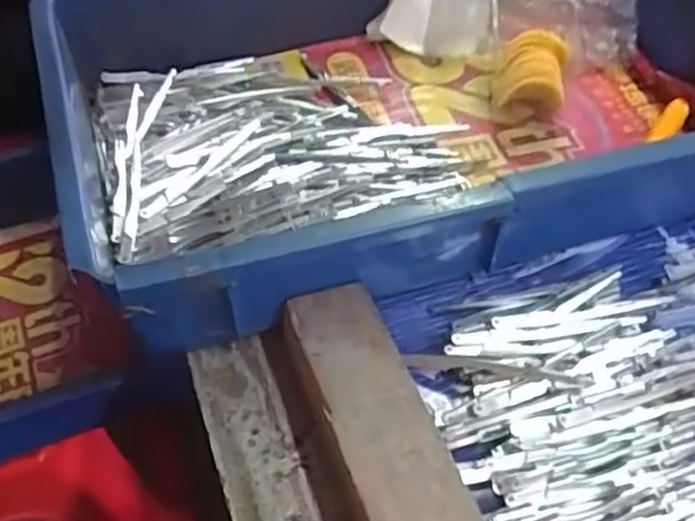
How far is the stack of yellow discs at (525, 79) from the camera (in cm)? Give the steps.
Edges: (530, 29), (530, 117)
True span: about 6.0 cm
Apparent span = 117 - 29 = 88 px
Focal length: about 690 px
Depth = focal length * true span / apparent span = 690 * 6.0 / 88 = 47.0 cm
